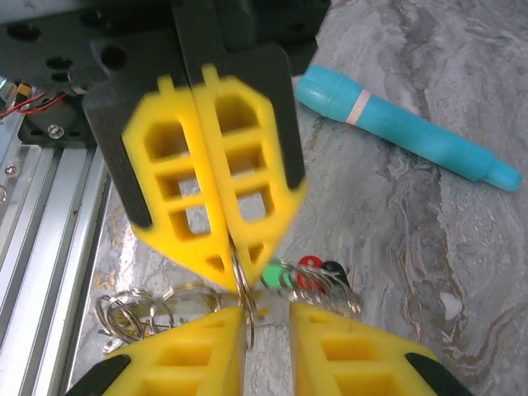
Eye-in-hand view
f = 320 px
Prompt: Can you tell me how I should move the hand, sideways, vertically and forward or back, to get to the teal tube? Reply in plain English.
Response: Shift 0.060 m to the right, 0.033 m up and 0.263 m forward.

Prompt: Please report the distance between the fingertips and the metal strip at (26, 334). Reply in plain English.
Response: About 0.230 m from the metal strip at (26, 334).

